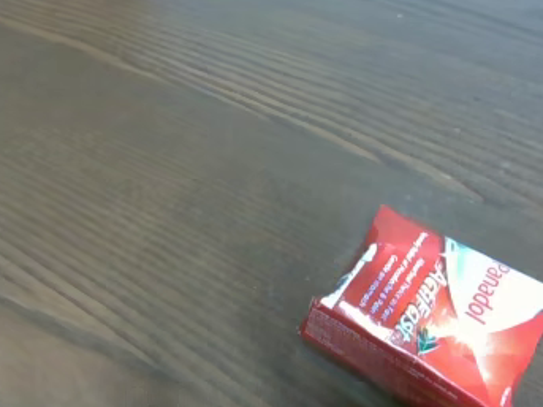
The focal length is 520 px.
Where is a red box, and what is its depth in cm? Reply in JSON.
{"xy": [431, 319], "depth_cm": 20.3}
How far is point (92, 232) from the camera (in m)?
0.275
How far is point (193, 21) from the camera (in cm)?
41.0
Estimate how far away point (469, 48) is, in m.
0.388
